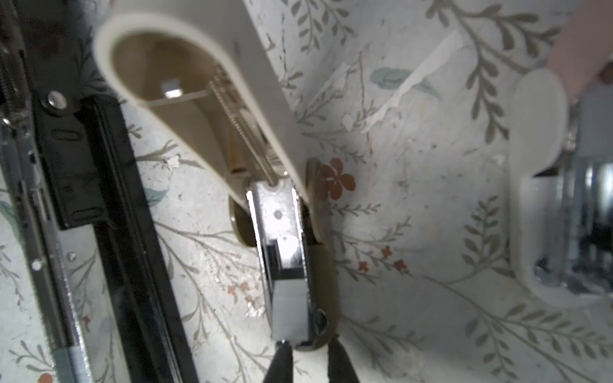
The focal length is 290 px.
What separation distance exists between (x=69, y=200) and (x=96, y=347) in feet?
0.158

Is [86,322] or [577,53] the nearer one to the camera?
[577,53]

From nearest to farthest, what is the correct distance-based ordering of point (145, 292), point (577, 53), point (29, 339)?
1. point (577, 53)
2. point (145, 292)
3. point (29, 339)

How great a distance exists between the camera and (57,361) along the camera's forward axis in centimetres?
10.1

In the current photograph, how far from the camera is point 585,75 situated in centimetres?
6.2

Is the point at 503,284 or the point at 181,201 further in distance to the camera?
the point at 181,201

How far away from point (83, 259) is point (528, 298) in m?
0.154

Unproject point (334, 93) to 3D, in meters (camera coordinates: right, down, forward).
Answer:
(0.010, -0.033, 0.104)

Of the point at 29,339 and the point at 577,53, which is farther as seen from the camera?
the point at 29,339

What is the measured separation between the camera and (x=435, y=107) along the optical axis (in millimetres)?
98

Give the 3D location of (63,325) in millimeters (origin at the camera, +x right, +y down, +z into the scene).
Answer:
(-81, 42, 98)

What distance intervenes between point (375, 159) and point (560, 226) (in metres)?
0.056

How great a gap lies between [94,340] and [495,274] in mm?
139

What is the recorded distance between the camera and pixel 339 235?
0.109m

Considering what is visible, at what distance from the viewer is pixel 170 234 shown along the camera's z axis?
124 millimetres

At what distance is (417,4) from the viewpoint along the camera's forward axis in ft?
0.313

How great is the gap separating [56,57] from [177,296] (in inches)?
3.79

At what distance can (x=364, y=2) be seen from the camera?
99 millimetres

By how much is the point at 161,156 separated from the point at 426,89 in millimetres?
104

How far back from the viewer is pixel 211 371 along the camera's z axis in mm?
127

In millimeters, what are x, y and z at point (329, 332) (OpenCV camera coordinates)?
(8, 47, 103)

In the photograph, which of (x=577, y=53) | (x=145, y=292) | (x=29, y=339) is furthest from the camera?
(x=29, y=339)

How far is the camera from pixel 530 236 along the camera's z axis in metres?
0.087
